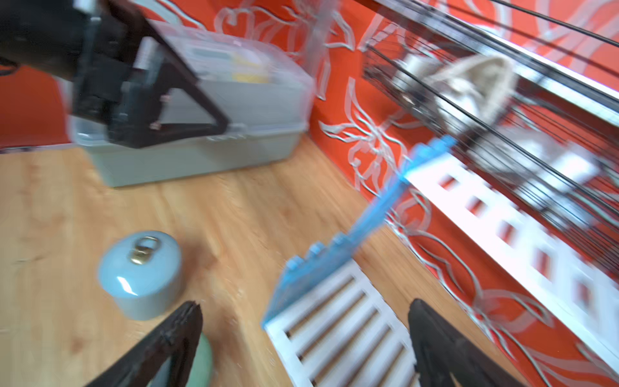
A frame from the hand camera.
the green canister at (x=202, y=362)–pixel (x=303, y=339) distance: 0.158 metres
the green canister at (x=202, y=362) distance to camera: 0.219 metres
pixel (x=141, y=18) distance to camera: 0.175 metres
